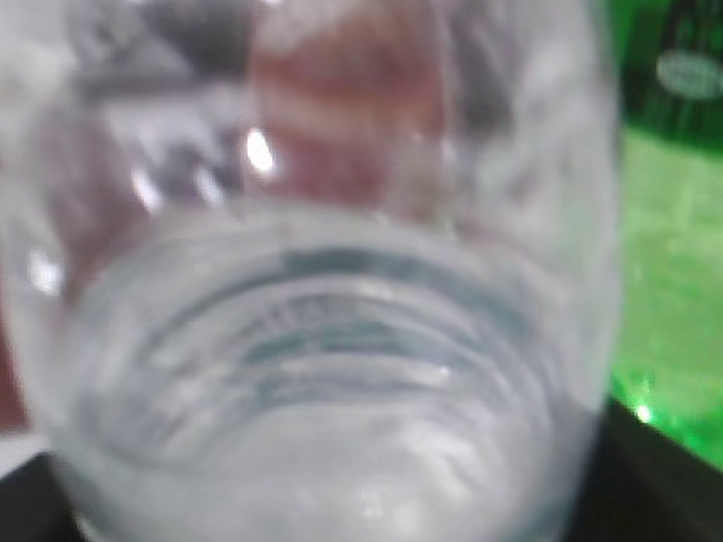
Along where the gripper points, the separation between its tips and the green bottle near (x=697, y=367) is 13 mm.
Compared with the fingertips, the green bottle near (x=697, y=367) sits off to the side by 71 mm to the right.
